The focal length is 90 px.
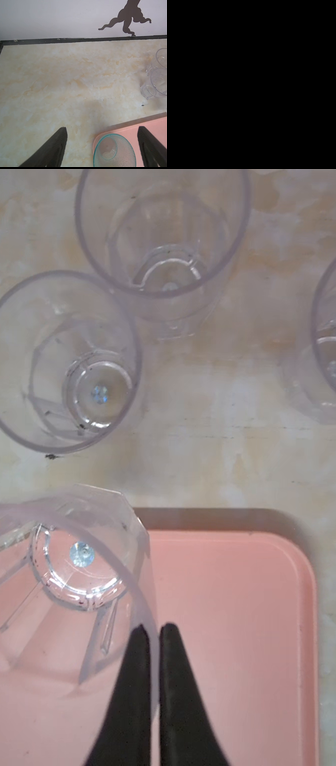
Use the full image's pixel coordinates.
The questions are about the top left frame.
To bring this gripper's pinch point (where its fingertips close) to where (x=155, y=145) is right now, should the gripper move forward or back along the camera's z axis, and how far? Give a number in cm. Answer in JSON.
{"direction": "back", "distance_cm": 3.4}

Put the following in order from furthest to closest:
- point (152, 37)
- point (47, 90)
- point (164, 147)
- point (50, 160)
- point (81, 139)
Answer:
point (152, 37) → point (47, 90) → point (81, 139) → point (50, 160) → point (164, 147)

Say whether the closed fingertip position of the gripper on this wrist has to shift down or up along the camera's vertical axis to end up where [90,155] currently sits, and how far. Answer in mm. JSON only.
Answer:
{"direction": "down", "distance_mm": 144}

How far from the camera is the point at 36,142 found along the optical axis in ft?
1.013

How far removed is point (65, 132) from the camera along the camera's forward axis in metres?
0.102

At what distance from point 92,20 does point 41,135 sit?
436 millimetres

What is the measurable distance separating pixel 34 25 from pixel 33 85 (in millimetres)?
239

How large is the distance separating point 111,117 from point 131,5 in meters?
0.412

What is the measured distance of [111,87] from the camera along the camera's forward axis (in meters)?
0.337

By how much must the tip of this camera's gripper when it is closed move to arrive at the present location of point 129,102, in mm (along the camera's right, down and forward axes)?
(145, 15, 215)

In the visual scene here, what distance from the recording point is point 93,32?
1.426 ft

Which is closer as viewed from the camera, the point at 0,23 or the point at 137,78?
the point at 137,78

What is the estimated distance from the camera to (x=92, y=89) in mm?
344

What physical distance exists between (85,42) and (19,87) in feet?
0.987

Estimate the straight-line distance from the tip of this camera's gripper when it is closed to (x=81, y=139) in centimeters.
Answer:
22.7

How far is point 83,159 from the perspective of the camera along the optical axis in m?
0.275

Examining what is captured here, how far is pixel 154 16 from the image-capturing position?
1.173ft

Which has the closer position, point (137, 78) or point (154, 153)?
point (154, 153)

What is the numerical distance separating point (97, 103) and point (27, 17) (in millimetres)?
403

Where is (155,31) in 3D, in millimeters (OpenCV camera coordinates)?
(371, -254, 411)

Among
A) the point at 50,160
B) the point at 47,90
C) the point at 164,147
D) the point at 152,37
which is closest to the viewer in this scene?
the point at 164,147

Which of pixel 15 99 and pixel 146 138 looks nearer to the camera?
pixel 146 138

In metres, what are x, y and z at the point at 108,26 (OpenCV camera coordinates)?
(0.115, -0.248, 0.409)

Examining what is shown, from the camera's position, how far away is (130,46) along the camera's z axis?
1.300ft

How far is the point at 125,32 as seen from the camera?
42.4cm

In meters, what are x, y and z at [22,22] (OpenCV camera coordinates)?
(-0.236, -0.227, 0.415)

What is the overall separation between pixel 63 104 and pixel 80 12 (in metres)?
0.336
